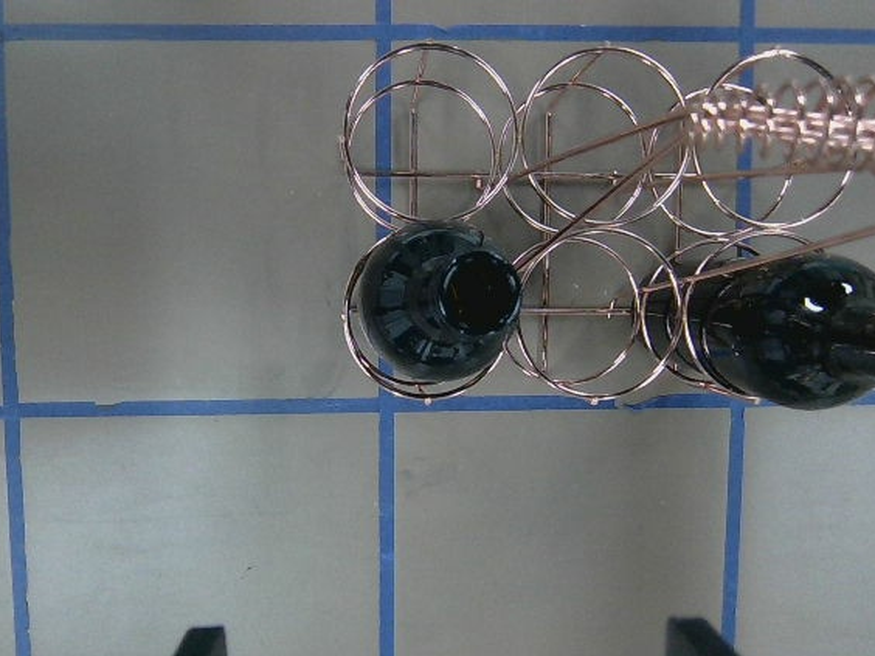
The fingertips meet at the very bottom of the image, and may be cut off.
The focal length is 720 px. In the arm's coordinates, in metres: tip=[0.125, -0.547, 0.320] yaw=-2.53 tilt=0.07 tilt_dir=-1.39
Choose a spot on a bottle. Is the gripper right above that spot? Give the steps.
Bottle: at (441, 295)
Going straight down, the gripper lands at: (394, 445)
Gap right in the picture ≈ 0.007 m
Gap up in the picture ≈ 0.081 m
Picture right, in the arm's axes = (cos(yaw), sin(yaw)) = (cos(-2.53), sin(-2.53)) = (-0.819, -0.574)
Picture up, in the arm's axes = (-sin(yaw), cos(yaw)) = (0.574, -0.819)
Move = gap right × picture right + gap up × picture up = 0.007 × (-0.819, -0.574) + 0.081 × (0.574, -0.819) = (0.041, -0.070) m
Goal = tip + move = (0.125, -0.547) + (0.041, -0.070) = (0.166, -0.617) m
Distance to move = √(0.041² + (-0.070)²) = 0.081 m
Lined up (within 0.02 m)? 0.081 ≥ 0.02, so no
